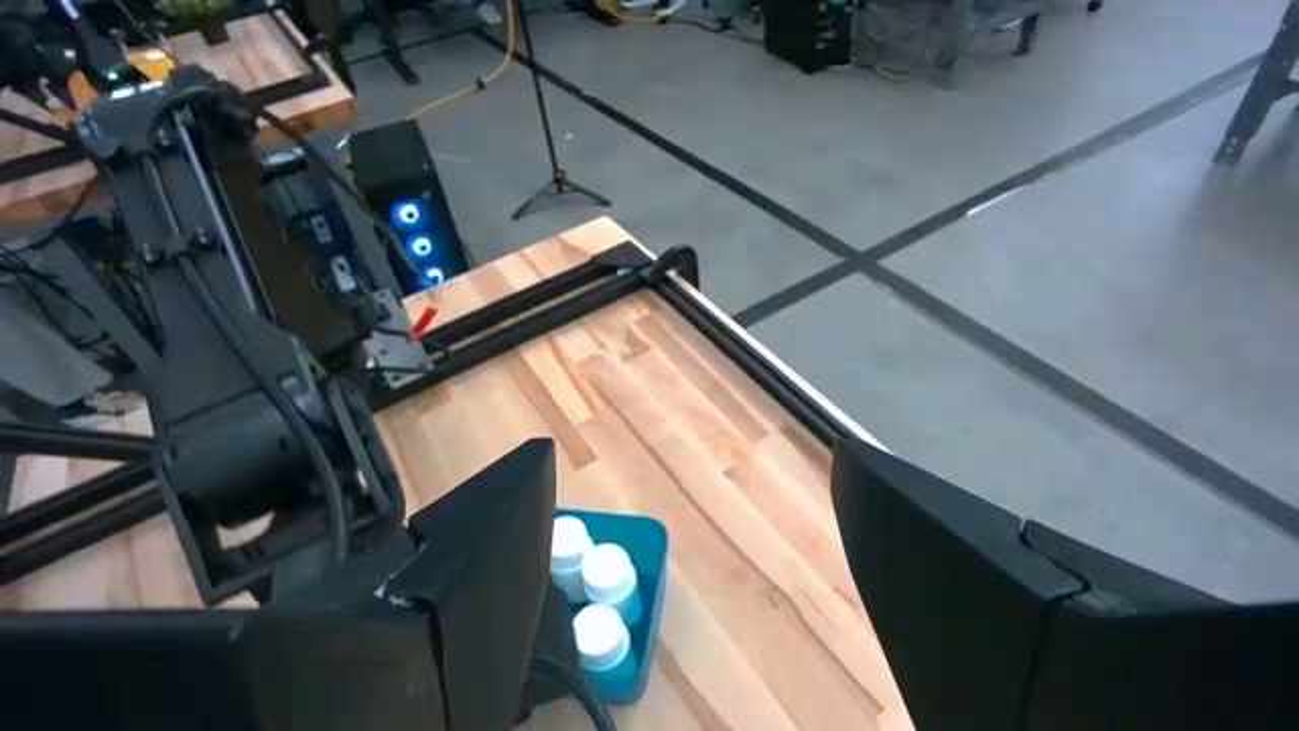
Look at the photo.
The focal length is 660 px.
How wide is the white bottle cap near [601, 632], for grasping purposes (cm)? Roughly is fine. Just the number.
4
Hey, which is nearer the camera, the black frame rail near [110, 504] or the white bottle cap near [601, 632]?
white bottle cap
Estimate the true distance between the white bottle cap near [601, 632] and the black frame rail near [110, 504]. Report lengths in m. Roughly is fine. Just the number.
0.55
